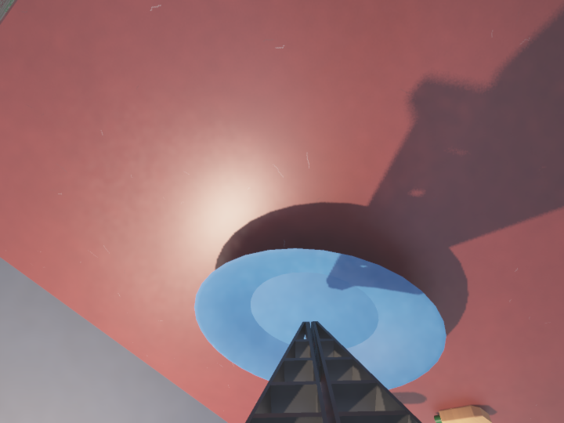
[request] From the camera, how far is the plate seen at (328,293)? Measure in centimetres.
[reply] 18.2cm or so.
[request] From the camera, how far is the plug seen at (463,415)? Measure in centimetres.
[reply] 24.1cm or so.
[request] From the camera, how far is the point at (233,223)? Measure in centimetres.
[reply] 16.6cm or so.
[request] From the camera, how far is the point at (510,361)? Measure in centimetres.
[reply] 19.7cm or so.
